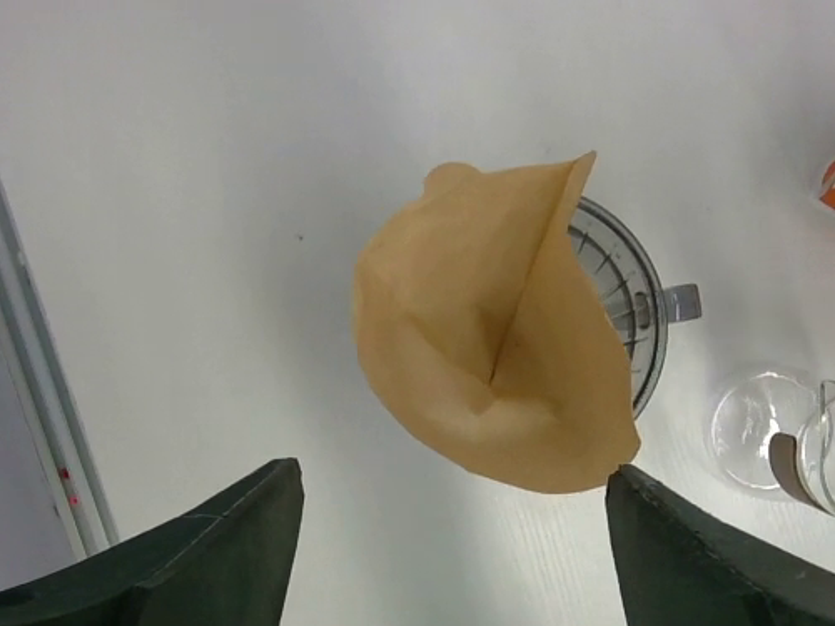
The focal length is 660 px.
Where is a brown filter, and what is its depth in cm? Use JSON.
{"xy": [491, 348], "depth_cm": 28.8}
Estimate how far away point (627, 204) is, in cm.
43.5
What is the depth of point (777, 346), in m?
0.436
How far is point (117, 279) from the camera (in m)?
0.452
